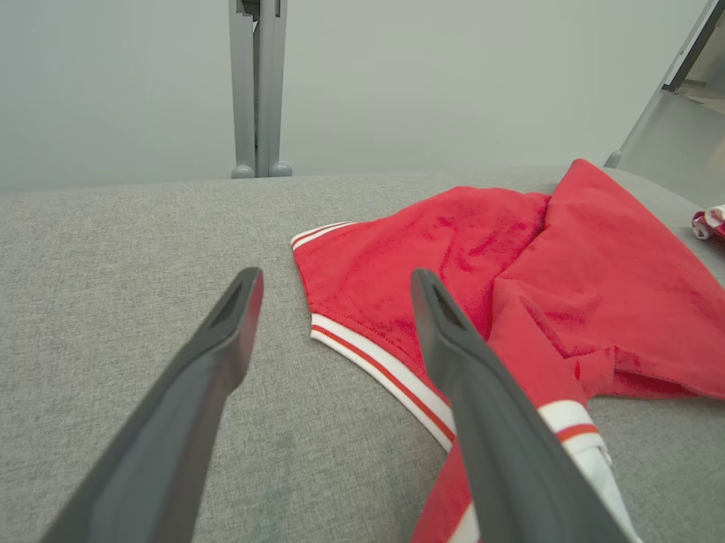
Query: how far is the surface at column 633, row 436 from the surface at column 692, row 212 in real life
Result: Approx. 16.3 inches
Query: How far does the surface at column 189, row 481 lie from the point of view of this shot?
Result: Approx. 2.5 inches
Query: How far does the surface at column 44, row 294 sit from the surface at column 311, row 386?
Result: Approx. 6.6 inches
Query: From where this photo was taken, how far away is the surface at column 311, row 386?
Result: Approx. 7.4 inches
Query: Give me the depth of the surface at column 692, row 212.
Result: Approx. 18.8 inches
